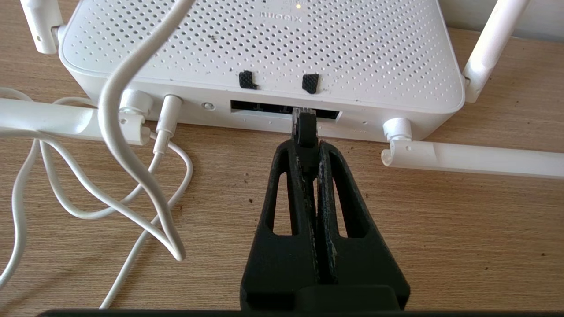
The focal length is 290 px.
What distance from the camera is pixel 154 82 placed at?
0.129 m

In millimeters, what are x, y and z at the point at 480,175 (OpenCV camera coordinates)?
(118, 8, 169)

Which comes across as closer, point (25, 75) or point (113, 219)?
point (113, 219)

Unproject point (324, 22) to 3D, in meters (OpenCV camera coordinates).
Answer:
(0.023, -0.075, 0.154)

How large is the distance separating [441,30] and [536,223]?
0.121 meters

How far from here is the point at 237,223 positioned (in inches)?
5.53

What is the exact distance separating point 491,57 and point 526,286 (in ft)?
0.389

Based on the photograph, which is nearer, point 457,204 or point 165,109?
point 165,109

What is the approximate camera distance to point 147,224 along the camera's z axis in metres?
0.118

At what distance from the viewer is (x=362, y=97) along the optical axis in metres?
0.138

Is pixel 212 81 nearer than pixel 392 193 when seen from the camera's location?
Yes

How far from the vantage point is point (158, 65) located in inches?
5.19

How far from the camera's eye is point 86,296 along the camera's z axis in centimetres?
12.0

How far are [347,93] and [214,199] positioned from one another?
0.083 meters

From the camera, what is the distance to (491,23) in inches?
5.32

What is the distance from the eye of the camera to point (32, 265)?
12.3cm

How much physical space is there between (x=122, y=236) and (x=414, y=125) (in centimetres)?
15.5
